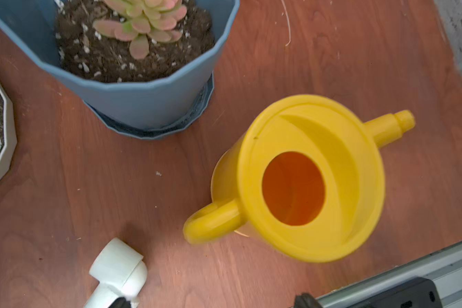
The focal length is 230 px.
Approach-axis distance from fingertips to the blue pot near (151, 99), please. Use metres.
0.083 metres

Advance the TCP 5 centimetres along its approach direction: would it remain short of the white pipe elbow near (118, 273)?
yes

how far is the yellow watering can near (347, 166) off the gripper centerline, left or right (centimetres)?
7.8 centimetres to the right

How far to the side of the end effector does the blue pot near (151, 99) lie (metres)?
0.043 metres to the left

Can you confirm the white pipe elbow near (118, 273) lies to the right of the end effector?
no

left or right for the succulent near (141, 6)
left

